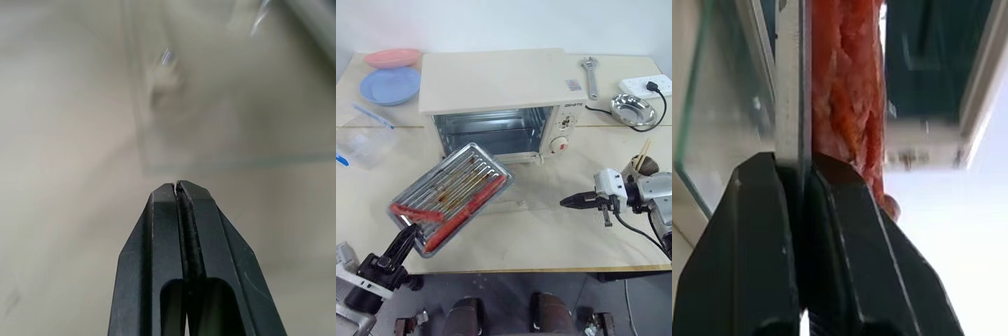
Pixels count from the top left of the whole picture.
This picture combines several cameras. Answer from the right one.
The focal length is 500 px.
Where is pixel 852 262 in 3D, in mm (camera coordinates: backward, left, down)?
(-66, -1, 12)

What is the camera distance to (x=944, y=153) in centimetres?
43.6

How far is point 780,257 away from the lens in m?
0.064

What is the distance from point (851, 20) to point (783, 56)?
20 mm

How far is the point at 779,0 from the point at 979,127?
13.83 inches

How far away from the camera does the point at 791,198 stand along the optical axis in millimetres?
83

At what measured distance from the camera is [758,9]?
313 mm

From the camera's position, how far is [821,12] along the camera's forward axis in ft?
0.315

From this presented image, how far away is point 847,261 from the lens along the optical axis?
0.066m

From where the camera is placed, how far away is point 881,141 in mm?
114

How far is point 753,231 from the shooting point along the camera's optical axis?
6.7 centimetres

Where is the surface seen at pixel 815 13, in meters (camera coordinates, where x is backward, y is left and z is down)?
(-0.096, 0.005, -0.030)

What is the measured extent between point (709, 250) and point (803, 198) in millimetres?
21
